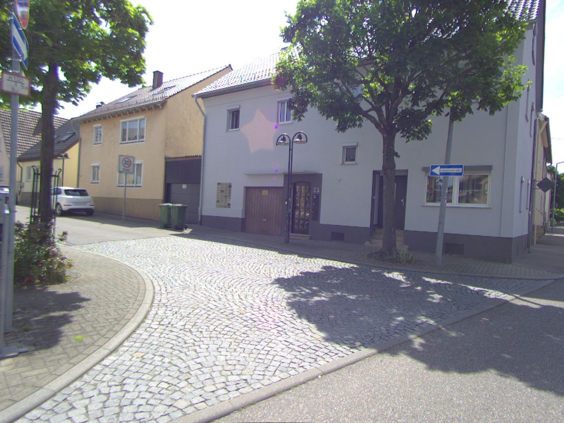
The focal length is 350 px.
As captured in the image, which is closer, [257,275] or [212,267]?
[257,275]

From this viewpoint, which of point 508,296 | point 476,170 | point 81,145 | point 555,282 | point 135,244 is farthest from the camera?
point 81,145

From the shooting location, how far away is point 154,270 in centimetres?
715

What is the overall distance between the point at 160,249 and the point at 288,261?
3.69 m

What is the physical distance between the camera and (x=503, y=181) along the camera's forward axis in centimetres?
1046

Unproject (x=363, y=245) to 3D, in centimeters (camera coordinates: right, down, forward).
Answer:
(282, 114, 1202)

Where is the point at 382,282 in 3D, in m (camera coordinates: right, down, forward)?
(2.06, 1.39, 7.11)

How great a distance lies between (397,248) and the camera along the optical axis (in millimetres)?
11609

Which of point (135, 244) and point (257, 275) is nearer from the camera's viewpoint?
point (257, 275)

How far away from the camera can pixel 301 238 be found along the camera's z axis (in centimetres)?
1338

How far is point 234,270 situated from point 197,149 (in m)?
15.8

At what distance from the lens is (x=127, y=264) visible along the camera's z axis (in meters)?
7.44

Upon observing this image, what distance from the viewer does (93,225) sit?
1419 cm

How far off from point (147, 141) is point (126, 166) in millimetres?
2747

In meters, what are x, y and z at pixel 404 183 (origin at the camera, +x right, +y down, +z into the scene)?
(4.22, -0.92, 12.07)

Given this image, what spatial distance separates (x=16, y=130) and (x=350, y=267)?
3971cm

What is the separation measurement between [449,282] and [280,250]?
4.45m

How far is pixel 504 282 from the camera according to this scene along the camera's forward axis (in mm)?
7786

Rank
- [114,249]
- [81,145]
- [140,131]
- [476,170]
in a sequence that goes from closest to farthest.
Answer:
[114,249]
[476,170]
[140,131]
[81,145]

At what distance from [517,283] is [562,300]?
1.35 metres

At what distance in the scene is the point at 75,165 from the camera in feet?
82.3

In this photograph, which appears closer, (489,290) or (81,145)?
(489,290)

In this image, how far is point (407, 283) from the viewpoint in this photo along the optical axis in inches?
281
